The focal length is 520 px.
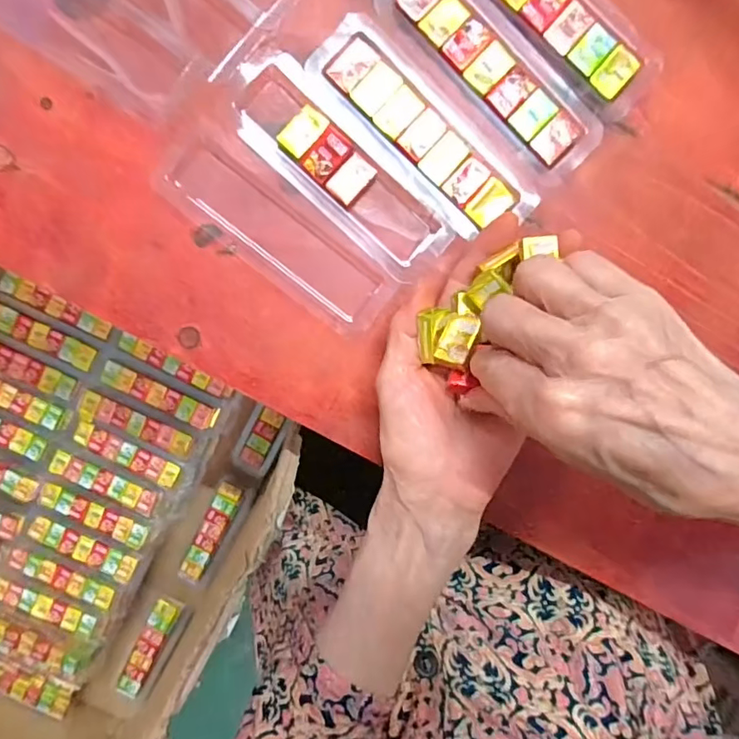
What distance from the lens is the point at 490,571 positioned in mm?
362

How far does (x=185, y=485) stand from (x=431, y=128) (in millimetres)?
470

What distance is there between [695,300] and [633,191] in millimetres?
73

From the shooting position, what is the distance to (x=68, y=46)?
10.92 inches

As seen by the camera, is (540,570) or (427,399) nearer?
(427,399)

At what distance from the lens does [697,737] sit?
0.313m

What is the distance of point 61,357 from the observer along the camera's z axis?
1.810 feet

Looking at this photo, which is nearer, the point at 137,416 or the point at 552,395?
the point at 552,395

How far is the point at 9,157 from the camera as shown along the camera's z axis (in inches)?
10.90

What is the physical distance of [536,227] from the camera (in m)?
0.295

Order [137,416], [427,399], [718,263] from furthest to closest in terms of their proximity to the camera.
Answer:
[137,416], [718,263], [427,399]

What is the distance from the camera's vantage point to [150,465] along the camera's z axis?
565 mm

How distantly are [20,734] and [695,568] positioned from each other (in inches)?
29.15

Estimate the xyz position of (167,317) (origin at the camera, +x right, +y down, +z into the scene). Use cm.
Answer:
(-11.1, -2.8, 28.6)

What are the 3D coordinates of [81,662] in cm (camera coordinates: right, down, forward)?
(-32.2, 32.8, 56.0)

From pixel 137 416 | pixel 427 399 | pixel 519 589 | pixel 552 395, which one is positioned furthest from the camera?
pixel 137 416

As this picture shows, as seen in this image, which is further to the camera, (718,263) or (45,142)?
(718,263)

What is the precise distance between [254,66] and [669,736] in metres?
0.448

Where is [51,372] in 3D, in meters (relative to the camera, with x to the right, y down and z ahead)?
(-0.341, 0.005, 0.553)

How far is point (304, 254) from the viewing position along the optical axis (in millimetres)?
286

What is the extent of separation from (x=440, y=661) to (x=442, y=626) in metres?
0.026

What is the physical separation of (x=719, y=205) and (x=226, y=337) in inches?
11.46

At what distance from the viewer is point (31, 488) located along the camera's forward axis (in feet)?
1.864
